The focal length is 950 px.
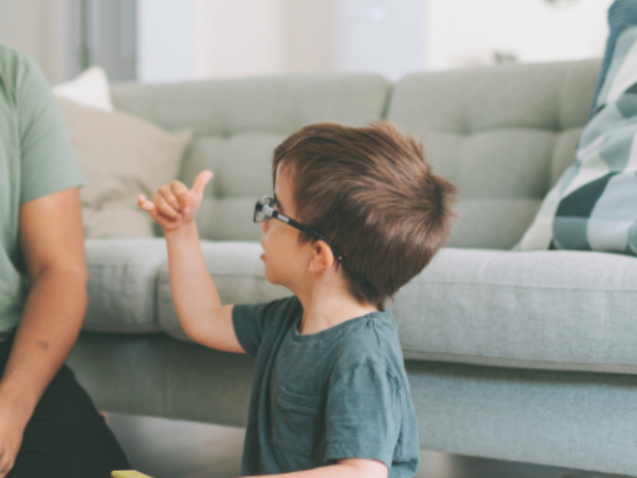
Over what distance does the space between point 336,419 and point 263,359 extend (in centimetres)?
20

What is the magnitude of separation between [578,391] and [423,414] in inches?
8.6

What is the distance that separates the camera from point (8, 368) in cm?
116

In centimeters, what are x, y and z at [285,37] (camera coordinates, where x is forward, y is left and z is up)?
(410, 14, 87)

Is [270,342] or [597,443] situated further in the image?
[597,443]

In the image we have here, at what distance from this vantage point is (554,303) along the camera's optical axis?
4.10ft

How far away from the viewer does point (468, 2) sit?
399 cm

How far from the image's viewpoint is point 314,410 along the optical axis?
36.2 inches

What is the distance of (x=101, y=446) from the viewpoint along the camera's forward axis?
1.21m

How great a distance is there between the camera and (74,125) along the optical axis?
2.05 meters

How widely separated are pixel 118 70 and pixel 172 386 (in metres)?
3.38

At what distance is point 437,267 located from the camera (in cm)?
133

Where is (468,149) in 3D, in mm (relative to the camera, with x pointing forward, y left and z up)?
(1997, -306, 185)

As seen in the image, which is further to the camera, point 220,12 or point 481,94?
point 220,12

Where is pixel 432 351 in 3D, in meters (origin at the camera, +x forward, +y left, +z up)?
(1.32, -0.16, -0.15)

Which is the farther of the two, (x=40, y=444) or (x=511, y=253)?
(x=511, y=253)

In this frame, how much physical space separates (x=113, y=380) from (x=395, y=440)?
2.83 feet

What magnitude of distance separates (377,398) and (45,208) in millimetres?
625

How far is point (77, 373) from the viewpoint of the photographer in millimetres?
1662

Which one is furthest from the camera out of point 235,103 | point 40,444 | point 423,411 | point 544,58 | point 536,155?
point 544,58

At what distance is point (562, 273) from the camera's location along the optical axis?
4.16ft

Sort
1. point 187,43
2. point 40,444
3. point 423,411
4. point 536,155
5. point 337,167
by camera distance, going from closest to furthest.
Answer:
point 337,167, point 40,444, point 423,411, point 536,155, point 187,43

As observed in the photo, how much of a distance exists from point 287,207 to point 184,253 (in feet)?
0.60
